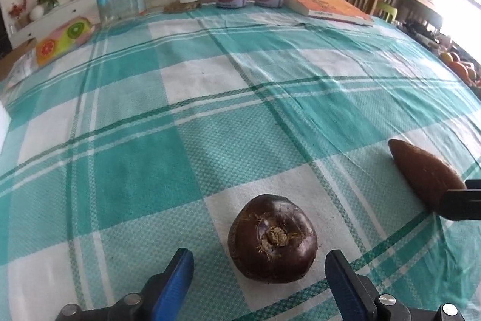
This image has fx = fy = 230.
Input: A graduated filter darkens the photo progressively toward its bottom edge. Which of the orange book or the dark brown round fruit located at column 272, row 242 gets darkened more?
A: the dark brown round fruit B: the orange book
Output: A
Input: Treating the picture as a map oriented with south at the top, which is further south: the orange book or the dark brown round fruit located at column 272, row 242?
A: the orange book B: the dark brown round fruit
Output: A
